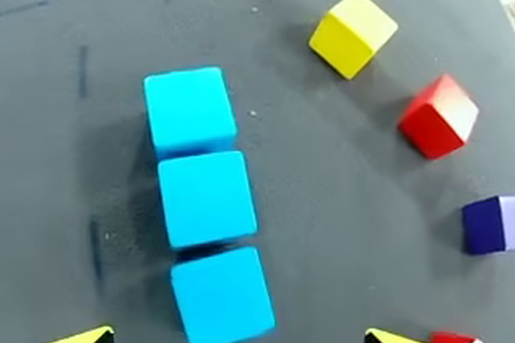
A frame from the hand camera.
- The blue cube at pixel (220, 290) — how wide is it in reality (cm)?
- 3.0 cm.
